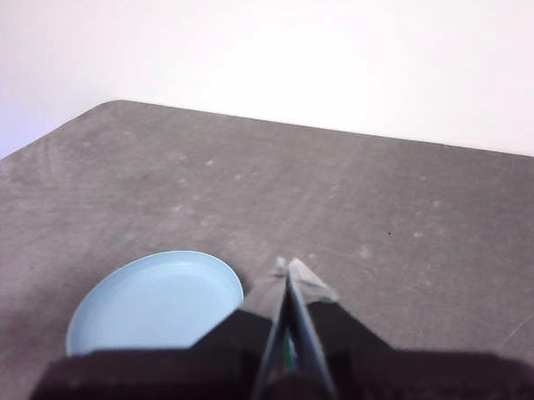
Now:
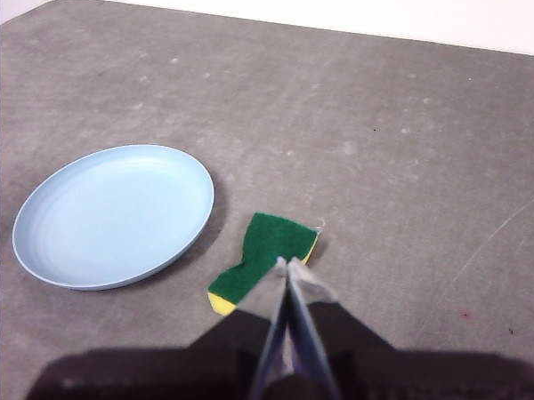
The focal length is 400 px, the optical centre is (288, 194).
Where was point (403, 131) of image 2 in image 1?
[416, 234]
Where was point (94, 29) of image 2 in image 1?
[139, 132]
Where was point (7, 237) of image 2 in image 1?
[61, 338]
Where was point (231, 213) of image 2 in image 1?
hidden
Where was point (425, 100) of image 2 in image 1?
[436, 203]
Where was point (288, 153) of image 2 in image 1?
[310, 256]
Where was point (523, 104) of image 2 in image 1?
[528, 208]
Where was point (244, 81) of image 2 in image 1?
[270, 183]
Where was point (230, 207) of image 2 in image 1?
hidden
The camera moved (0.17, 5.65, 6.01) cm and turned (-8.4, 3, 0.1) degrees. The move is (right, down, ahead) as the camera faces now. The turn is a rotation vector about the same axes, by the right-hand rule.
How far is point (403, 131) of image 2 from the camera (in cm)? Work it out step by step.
Match in image 1: (416, 234)
Lens distortion: small
With the camera's turn undone = (416, 234) rotated by (8.4, -3, -0.1) degrees = (393, 175)
Parallax in y = 175 - 131 = 44 px
Pixels from centre = 175 - 194 = -19 px
Depth = (focal length * move down - pixels from centre * move ahead) / parallax = (400 * 5.65 - (-19) * 6.01) / 44 = (2260 - (-114.19)) / 44 = 2374.19 / 44 = 54.0 cm
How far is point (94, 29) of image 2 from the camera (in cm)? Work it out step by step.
Match in image 1: (139, 132)
Lens distortion: small
With the camera's turn undone = (139, 132) rotated by (8.4, -3, -0.1) degrees = (109, 68)
Parallax in y = 68 - 29 = 39 px
Pixels from centre = 68 - 194 = -126 px
Depth = (focal length * move down - pixels from centre * move ahead) / parallax = (400 * 5.65 - (-126) * 6.01) / 39 = (2260 - (-757.26)) / 39 = 3017.26 / 39 = 77.4 cm
